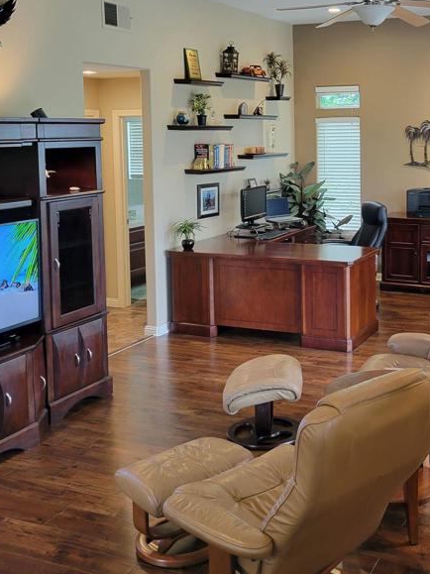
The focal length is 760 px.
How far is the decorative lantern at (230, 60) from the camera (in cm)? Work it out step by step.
Endpoints: (230, 44), (229, 76)
Actual size ≈ 33.4 cm
Apparent size = sqrt((230 - 229)^2 + (76 - 44)^2) = 32 px
Distance = focal length * actual size / apparent size = 760 * 33.4 / 32 = 793.2 cm
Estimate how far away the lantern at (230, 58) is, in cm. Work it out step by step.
Endpoints: (230, 44), (229, 76)
Actual size ≈ 33.4 cm
Apparent size = sqrt((230 - 229)^2 + (76 - 44)^2) = 32 px
Distance = focal length * actual size / apparent size = 760 * 33.4 / 32 = 793.2 cm
